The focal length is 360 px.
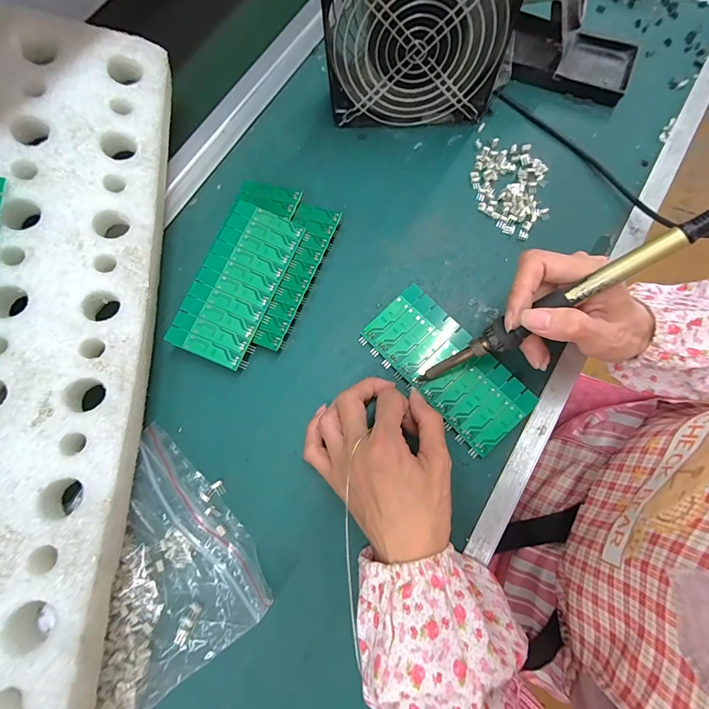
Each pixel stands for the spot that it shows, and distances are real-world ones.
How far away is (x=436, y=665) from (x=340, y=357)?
20.9 centimetres

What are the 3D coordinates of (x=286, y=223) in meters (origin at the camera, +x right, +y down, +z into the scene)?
(-0.060, -0.116, 0.323)

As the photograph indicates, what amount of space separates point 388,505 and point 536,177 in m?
0.328

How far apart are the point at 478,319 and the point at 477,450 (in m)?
0.110

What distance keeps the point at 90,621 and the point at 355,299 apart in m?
0.283

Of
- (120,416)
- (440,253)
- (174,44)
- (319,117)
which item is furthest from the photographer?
(174,44)

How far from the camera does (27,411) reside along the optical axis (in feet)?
0.823

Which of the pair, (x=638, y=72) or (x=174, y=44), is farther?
(x=174, y=44)

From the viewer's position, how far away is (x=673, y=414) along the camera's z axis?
30.7 centimetres

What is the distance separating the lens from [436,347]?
30.0 cm

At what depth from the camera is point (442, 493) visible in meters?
0.237

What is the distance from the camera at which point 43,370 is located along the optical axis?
261 millimetres

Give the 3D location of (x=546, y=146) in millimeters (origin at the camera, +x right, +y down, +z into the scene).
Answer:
(189, -204, 357)

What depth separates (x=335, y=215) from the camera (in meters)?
0.329

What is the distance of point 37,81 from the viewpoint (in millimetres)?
295

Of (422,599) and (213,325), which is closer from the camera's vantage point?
(422,599)

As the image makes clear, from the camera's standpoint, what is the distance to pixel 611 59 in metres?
0.377

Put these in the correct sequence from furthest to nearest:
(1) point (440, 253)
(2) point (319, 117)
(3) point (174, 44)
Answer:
(3) point (174, 44) > (2) point (319, 117) > (1) point (440, 253)

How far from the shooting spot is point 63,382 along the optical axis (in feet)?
0.859

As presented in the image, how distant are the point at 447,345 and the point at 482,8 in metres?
0.252

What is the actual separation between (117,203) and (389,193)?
23.7 centimetres

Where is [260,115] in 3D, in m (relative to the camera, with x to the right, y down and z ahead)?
(-0.099, -0.250, 0.381)

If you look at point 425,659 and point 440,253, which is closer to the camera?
point 425,659
